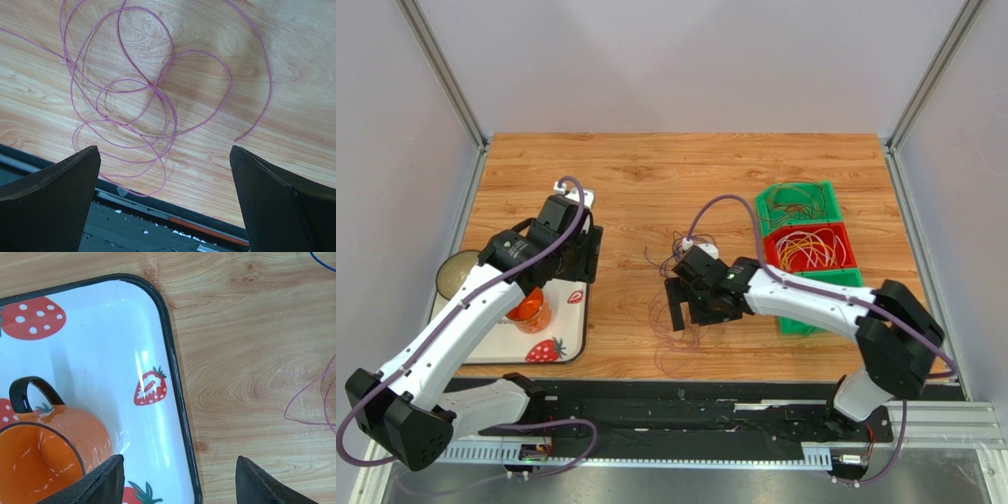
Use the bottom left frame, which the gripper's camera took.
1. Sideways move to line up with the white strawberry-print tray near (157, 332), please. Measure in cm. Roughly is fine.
2 centimetres left
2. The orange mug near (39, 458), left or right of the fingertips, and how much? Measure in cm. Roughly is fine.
15 centimetres left
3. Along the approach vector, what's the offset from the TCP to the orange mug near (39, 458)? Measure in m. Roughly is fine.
0.10 metres
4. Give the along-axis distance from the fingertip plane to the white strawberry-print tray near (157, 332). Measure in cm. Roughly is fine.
18 centimetres
